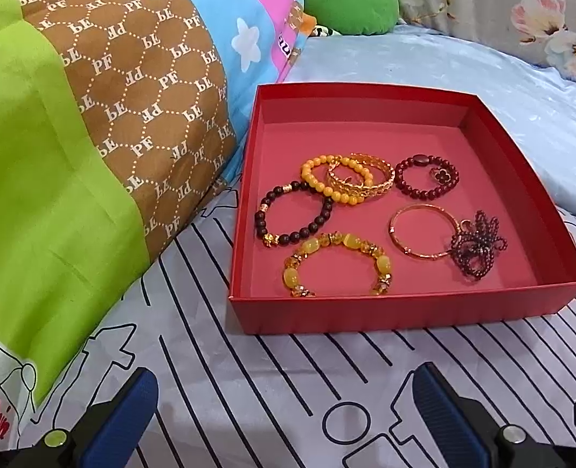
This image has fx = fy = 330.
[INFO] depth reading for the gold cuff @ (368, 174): 0.281 m
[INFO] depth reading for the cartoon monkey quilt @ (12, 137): 0.148 m
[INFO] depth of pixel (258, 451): 0.142 m
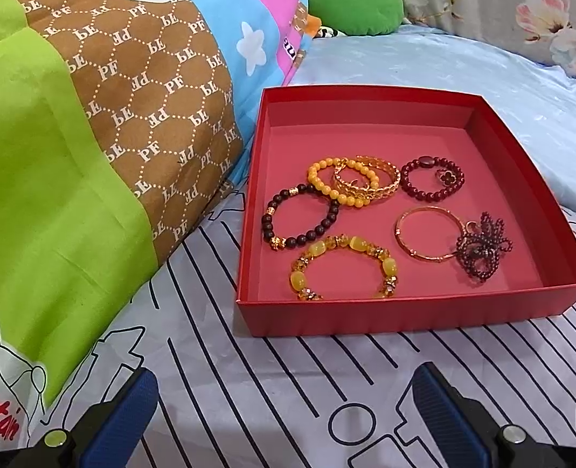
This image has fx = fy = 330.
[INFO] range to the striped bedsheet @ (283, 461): 0.141 m
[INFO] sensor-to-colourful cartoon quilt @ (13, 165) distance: 0.154 m
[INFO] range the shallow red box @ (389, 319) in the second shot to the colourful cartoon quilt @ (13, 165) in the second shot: 0.251 m
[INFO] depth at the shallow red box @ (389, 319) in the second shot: 0.179 m
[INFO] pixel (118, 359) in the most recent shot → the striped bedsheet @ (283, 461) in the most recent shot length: 0.121 m
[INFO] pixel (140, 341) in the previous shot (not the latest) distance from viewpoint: 0.188 m
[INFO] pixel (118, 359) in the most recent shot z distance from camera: 0.182 m
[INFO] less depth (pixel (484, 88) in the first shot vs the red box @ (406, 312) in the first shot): the red box @ (406, 312) in the first shot
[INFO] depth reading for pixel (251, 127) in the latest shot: 0.339 m
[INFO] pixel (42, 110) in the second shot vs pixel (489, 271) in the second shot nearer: pixel (42, 110) in the second shot
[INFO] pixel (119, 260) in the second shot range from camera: 0.208 m
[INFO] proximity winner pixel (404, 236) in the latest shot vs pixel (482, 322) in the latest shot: pixel (482, 322) in the latest shot
